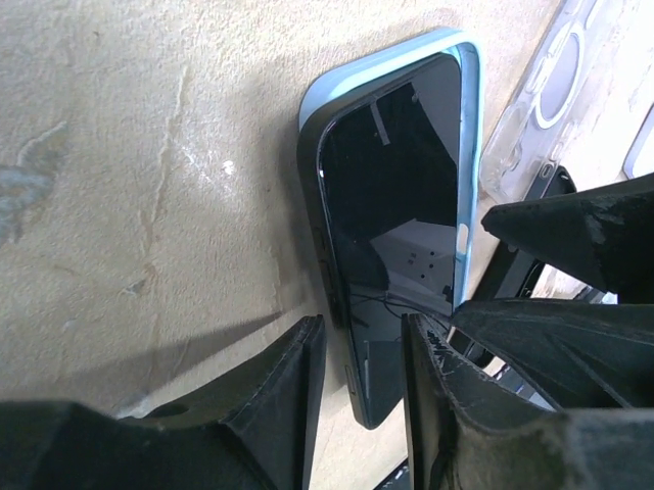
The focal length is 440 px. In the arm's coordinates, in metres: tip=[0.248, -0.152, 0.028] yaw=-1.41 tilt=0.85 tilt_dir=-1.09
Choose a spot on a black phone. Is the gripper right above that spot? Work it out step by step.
Black phone: at (379, 138)
Where the gripper would land: (349, 312)
Offset right in the image ≈ 0.018 m
Offset up in the image ≈ 0.058 m
Image right, in the arm's axes = (cos(yaw), sin(yaw)) = (cos(-1.41), sin(-1.41)) = (0.160, -0.987)
Image up, in the arm's axes = (-sin(yaw), cos(yaw)) = (0.987, 0.160)
Move = offset right × image right + offset up × image up = 0.018 × (0.160, -0.987) + 0.058 × (0.987, 0.160) = (0.060, -0.008) m
Goal = tip + move = (0.248, -0.152) + (0.060, -0.008) = (0.308, -0.160) m
Distance to move = √(0.060² + (-0.008)²) = 0.061 m
Lined up (within 0.02 m)? 0.061 ≥ 0.02, so no
